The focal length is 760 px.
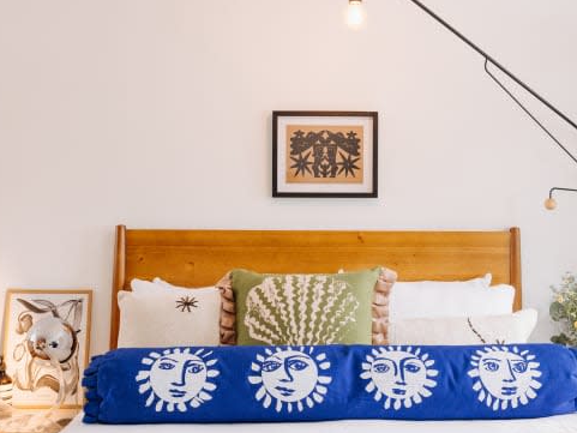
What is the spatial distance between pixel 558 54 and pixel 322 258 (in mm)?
1262

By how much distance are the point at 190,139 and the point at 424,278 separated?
1075 millimetres

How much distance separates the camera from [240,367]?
2.17m

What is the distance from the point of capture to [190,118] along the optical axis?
301cm

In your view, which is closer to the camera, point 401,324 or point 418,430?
point 418,430

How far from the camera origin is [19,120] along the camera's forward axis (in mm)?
3029

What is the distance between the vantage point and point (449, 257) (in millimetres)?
2964

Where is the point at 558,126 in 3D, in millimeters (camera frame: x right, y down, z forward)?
(1091, -363, 2987)

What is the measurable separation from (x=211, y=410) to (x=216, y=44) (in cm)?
150

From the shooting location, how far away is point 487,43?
2.98m

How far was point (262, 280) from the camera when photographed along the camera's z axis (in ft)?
8.43

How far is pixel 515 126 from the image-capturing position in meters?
2.99

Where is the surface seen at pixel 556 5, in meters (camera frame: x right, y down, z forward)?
(1.09, -0.86, 2.98)

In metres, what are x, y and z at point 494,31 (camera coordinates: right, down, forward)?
(0.83, -0.75, 2.98)

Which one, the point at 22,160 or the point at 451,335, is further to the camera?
the point at 22,160

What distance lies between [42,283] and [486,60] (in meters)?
1.97

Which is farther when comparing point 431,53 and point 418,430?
point 431,53

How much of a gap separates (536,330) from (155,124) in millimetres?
1723

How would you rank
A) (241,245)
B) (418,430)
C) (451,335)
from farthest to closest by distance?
(241,245)
(451,335)
(418,430)

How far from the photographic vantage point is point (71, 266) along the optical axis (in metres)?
3.03

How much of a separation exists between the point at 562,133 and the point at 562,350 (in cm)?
106

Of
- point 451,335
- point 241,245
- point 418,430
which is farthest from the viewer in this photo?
point 241,245

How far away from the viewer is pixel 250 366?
7.12 ft
